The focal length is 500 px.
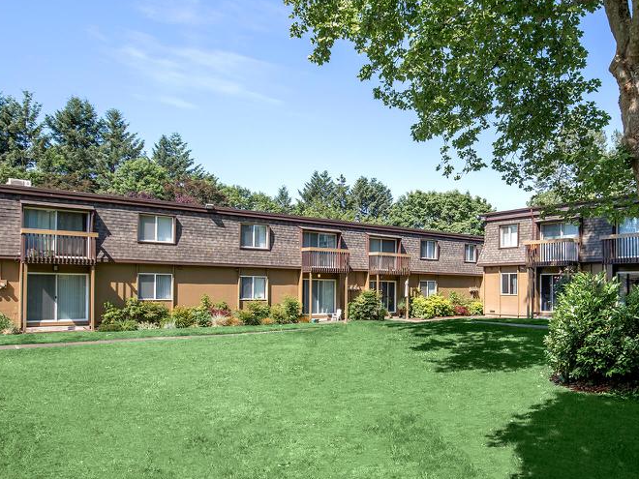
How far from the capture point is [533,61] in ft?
43.6

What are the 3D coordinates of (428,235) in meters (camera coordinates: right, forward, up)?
(7.24, 31.79, 0.19)

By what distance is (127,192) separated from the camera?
54.4 meters

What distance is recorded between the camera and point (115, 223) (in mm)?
24068

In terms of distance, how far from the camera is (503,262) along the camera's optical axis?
29.6 meters

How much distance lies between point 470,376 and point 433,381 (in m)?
0.90

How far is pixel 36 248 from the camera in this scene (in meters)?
22.2

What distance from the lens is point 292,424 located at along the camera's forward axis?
8.05 metres

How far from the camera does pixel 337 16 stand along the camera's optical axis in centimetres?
1195

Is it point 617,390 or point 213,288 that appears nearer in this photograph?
point 617,390

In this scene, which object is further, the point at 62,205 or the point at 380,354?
the point at 62,205

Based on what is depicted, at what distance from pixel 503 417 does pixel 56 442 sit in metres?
6.68

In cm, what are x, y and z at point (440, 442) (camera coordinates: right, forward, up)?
(178, 686, -300)

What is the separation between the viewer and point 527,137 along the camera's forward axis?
1403 cm

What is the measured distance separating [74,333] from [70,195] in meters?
6.57

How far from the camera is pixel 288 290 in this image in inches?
1081

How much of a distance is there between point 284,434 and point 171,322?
16795mm

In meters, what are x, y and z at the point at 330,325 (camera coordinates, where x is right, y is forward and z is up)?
(0.56, 19.91, -3.52)

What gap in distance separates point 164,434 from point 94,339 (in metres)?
11.6

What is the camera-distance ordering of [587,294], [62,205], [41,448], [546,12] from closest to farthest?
[41,448]
[587,294]
[546,12]
[62,205]

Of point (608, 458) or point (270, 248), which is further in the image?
point (270, 248)

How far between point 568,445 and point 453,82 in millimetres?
9663

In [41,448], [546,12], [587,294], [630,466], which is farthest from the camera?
[546,12]
